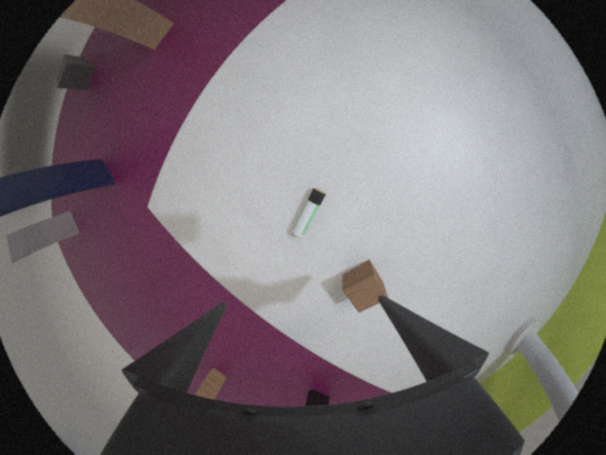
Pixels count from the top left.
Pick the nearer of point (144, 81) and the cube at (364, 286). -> the cube at (364, 286)
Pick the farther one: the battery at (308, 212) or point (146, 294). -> point (146, 294)
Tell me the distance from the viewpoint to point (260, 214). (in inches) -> 8.5 in
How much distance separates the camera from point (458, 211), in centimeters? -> 17.4 cm
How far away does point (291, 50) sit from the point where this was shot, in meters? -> 0.158 m
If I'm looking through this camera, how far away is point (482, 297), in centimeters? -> 19.3 cm
